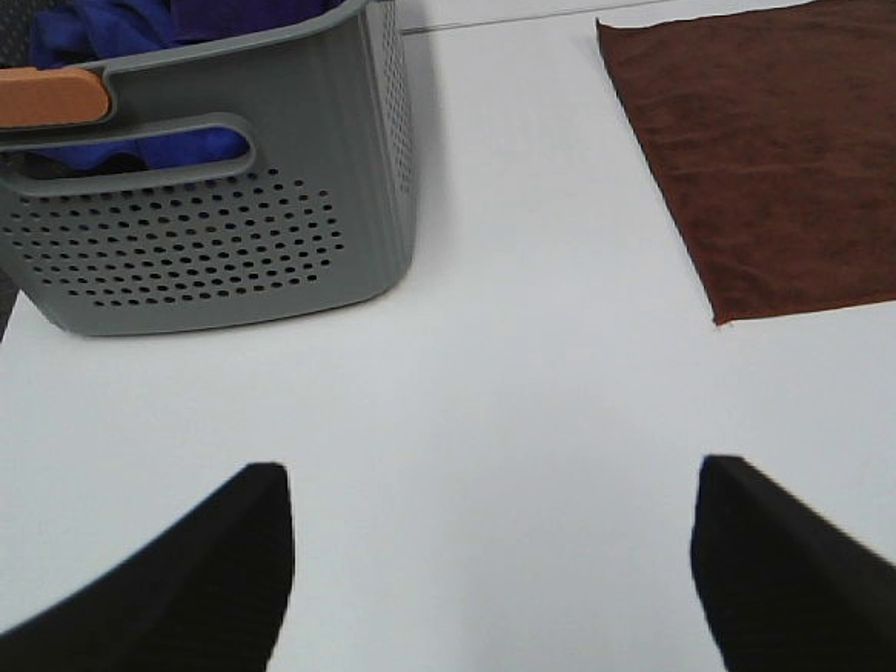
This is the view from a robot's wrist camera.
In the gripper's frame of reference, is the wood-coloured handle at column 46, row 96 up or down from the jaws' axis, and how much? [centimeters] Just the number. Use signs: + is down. -4.4
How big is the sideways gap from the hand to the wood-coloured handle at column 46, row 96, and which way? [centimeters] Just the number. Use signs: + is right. -18.4
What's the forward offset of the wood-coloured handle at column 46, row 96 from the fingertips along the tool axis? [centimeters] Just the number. 23.7
